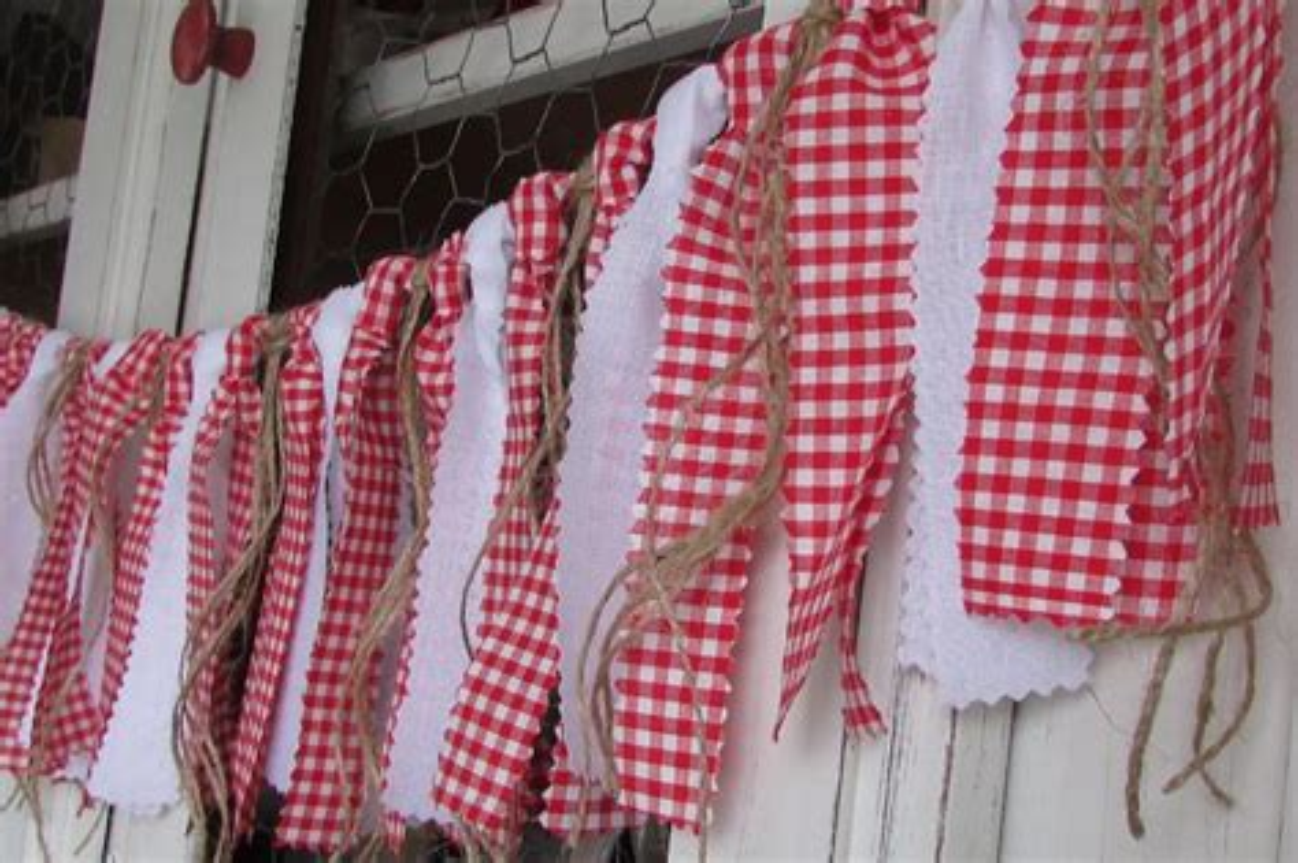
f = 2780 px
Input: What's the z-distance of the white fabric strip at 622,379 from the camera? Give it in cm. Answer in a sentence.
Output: In this image, the depth of the white fabric strip at 622,379 is roughly 74.8 cm.
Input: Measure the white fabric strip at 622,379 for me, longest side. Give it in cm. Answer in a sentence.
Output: The estimate for the length of the white fabric strip at 622,379 is 19.0 cm.
